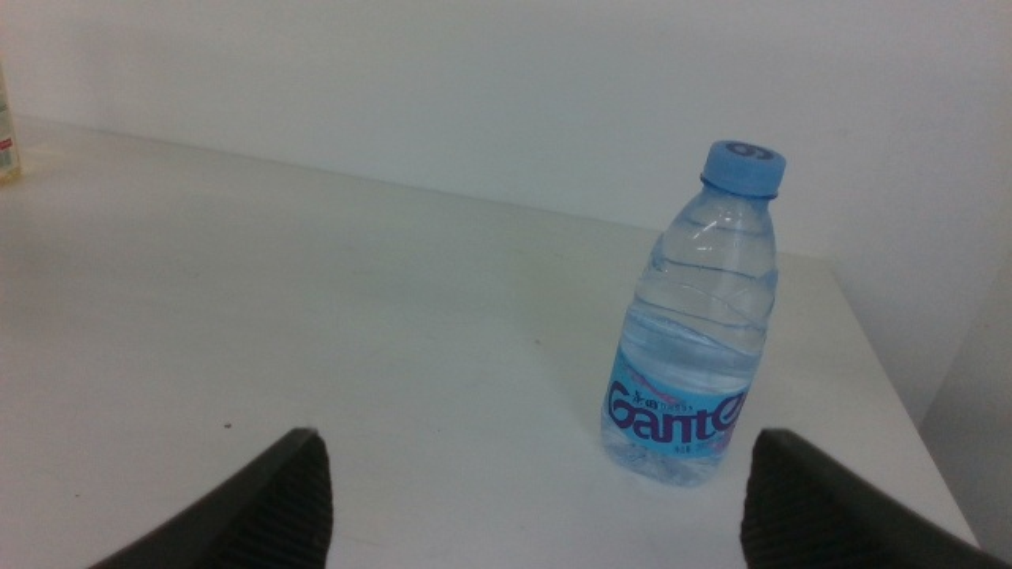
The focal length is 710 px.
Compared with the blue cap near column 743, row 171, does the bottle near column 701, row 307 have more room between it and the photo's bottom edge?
no
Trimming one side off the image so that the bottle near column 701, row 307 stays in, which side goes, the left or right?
left
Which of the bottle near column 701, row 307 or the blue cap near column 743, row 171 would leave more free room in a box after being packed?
the blue cap
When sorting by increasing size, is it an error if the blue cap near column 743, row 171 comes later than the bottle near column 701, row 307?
yes
